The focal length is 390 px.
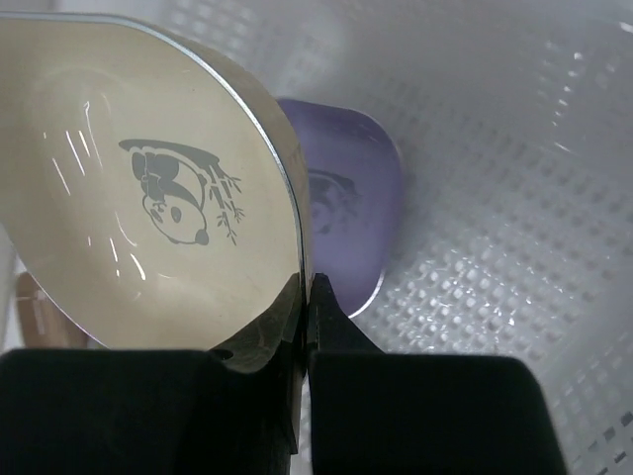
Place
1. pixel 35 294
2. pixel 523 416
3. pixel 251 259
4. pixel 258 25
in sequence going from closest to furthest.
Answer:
1. pixel 523 416
2. pixel 251 259
3. pixel 258 25
4. pixel 35 294

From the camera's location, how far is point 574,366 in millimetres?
224

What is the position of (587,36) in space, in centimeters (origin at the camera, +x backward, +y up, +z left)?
(-20.4, 10.5, -13.9)

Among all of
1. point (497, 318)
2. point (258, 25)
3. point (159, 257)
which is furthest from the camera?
point (258, 25)

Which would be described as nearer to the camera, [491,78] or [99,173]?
[99,173]

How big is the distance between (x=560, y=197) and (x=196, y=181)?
0.20 meters

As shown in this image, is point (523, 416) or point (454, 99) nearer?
point (523, 416)

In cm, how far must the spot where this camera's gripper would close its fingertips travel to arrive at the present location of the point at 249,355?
7.7

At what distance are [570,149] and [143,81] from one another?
0.22m

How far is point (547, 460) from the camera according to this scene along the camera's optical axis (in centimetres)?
2.9

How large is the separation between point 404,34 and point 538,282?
0.589 feet

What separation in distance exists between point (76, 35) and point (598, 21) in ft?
0.80

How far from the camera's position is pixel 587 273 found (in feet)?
0.71

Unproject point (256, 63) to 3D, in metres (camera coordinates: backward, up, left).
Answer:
(-0.317, 0.140, 0.056)

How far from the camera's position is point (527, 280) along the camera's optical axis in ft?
0.76

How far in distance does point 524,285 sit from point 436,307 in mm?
58

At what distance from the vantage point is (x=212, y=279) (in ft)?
0.61

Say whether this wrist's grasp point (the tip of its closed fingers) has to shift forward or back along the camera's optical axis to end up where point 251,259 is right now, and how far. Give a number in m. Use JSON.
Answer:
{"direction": "forward", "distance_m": 0.021}

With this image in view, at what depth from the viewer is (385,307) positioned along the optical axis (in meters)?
0.28

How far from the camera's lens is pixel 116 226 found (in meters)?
0.19

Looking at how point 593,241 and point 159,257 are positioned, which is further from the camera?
point 593,241

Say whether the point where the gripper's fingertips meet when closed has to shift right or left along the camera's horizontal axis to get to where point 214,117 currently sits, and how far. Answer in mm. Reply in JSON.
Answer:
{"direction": "left", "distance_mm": 36}

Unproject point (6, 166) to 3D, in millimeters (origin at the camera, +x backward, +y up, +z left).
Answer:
(-165, 29, 137)

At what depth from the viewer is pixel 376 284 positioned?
281 mm

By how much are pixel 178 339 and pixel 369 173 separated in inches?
6.49

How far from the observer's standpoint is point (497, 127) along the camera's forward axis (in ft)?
0.76

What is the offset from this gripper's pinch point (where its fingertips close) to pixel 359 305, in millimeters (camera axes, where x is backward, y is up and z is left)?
(-135, -33, -31)
